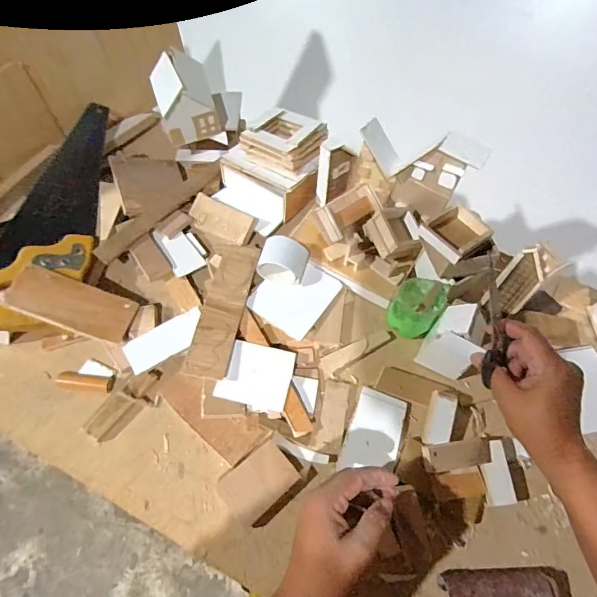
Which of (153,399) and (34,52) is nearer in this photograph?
(153,399)

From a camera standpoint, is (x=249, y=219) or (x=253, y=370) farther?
(x=249, y=219)

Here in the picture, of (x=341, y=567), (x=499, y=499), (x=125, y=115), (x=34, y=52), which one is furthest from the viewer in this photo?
(x=125, y=115)

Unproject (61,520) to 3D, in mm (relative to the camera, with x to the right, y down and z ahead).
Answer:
(-638, 598, 1054)

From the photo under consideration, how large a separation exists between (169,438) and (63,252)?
265 millimetres

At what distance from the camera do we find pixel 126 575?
1024mm

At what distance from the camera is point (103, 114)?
642 millimetres

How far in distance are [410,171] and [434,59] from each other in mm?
566

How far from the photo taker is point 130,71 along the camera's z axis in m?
0.64

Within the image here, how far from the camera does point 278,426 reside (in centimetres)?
44.3

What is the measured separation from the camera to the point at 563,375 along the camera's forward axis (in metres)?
0.34

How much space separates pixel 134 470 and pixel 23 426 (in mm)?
137

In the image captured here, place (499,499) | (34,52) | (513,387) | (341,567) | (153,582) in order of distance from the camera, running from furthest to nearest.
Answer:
(153,582) > (34,52) > (499,499) > (513,387) > (341,567)

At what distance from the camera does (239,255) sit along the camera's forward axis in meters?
0.54

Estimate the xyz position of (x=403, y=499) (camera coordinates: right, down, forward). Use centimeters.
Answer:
(10.7, 20.5, 39.9)

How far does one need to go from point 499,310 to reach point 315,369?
0.26 meters

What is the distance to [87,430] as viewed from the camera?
1.424 feet

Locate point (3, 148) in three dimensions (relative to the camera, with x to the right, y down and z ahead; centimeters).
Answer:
(-41.8, -21.3, 55.9)

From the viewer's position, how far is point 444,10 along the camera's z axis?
0.85 metres

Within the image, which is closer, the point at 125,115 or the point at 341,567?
the point at 341,567

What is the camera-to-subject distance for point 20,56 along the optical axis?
0.54 metres

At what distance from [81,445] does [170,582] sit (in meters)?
0.83

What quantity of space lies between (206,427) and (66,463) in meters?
0.15
